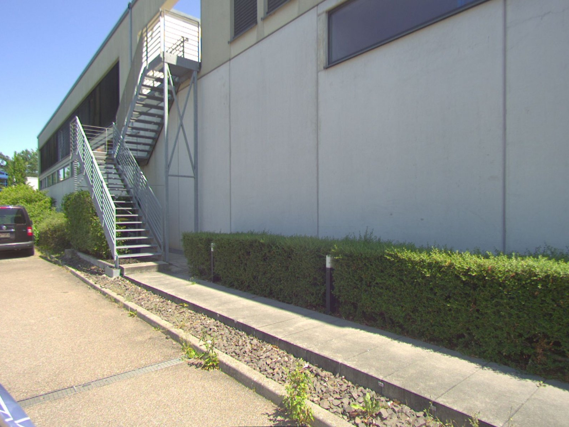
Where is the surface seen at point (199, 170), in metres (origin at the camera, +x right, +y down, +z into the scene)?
(-2.29, -1.13, 9.48)

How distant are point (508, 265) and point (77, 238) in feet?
36.3

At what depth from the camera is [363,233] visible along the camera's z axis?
548 centimetres

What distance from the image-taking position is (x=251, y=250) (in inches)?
223

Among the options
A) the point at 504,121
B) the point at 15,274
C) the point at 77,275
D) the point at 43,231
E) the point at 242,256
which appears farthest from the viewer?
the point at 43,231

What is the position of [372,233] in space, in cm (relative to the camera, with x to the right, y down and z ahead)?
(132, 29, 537)

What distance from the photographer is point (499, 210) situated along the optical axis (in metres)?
4.09

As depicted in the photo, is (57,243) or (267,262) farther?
(57,243)

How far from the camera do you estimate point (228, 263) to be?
20.5 feet

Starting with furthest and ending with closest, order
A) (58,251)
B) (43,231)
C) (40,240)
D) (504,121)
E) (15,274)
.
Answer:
1. (40,240)
2. (43,231)
3. (58,251)
4. (15,274)
5. (504,121)

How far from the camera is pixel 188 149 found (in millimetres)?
10016

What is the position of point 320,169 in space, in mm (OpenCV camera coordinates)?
(622, -733, 6173)

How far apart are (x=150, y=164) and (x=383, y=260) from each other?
1043cm

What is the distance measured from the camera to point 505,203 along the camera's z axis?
4060mm

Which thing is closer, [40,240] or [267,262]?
[267,262]

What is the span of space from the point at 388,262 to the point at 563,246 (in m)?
1.74

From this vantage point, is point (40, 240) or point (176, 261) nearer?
point (176, 261)

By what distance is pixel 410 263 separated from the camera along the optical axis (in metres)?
3.60

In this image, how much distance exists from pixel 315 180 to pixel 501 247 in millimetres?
3053

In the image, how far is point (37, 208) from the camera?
18038 millimetres

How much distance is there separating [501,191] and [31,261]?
1381 centimetres

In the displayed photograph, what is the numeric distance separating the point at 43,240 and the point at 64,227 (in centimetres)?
185

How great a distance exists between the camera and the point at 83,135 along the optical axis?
10.1 m
